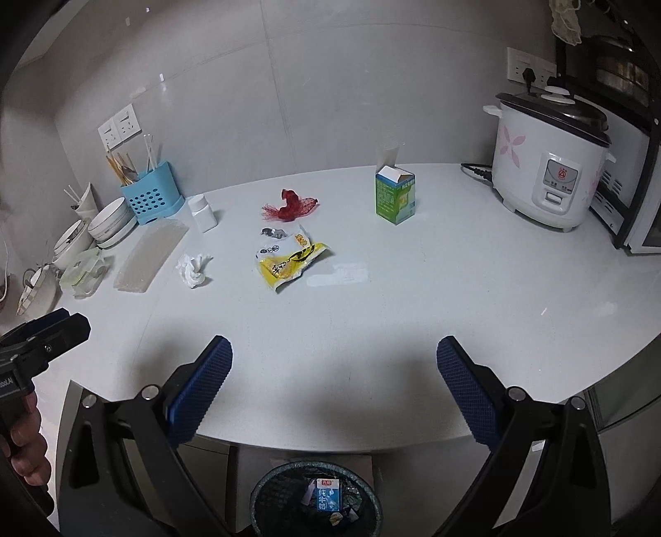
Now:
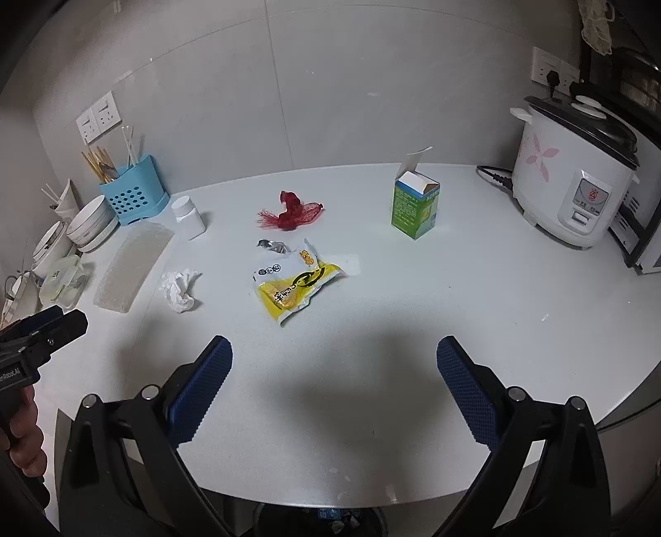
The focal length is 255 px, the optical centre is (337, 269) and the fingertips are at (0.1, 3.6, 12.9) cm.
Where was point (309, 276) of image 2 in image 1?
[301, 253]
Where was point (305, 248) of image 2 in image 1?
[300, 232]
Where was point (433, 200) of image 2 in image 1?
[409, 189]
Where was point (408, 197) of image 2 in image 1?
[386, 187]
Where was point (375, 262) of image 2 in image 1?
[360, 243]
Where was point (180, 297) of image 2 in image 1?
[193, 273]
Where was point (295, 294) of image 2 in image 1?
[289, 267]
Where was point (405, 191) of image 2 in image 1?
[383, 181]
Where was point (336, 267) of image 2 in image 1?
[323, 245]
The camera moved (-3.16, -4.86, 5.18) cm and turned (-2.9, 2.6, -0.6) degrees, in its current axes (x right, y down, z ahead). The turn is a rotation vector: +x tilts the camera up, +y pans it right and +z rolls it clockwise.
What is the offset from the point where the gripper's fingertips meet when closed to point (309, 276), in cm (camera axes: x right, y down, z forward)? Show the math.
Same point in image 1: (301, 253)
Lens distortion: small
Without the rotation = (301, 253) rotated by (2.9, -2.6, 0.6) degrees = (289, 239)
Parallax in y = 239 - 276 = -37 px
Pixels from centre = 239 - 269 = -30 px
Depth = (focal length × move down - pixels from centre × move ahead) / parallax = (255 × (-4.86) - (-30) × 5.18) / (-37) = (-1239.3 - (-155.4)) / (-37) = -1083.9 / (-37) = 29.3 cm
Right of the camera = (x - centre x) × depth / focal length = (309 - 337) × 29.3 / 255 = -3.2 cm
Down from the camera = (y - centre y) × depth / focal length = (276 - 269) × 29.3 / 255 = 0.8 cm
Offset = (right, down, depth) - fingertips = (-3.2, 0.8, 29.3) - (0.1, 3.6, 12.9) = (-3.3, -2.8, 16.4) cm
Would closing now pinch that exact spot? no
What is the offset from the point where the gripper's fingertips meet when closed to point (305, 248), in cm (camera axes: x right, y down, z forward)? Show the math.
Same point in image 1: (300, 232)
Lens distortion: small
Without the rotation = (300, 232) rotated by (2.9, -2.6, 0.6) degrees = (288, 218)
Parallax in y = 218 - 248 = -30 px
Pixels from centre = 218 - 269 = -51 px
Depth = (focal length × move down - pixels from centre × move ahead) / parallax = (255 × (-4.86) - (-51) × 5.18) / (-30) = (-1239.3 - (-264.18)) / (-30) = -975.12 / (-30) = 32.5 cm
Right of the camera = (x - centre x) × depth / focal length = (305 - 337) × 32.5 / 255 = -4.1 cm
Down from the camera = (y - centre y) × depth / focal length = (248 - 269) × 32.5 / 255 = -2.7 cm
Offset = (right, down, depth) - fingertips = (-4.1, -2.7, 32.5) - (0.1, 3.6, 12.9) = (-4.2, -6.3, 19.6) cm
Would closing now pinch that exact spot? no
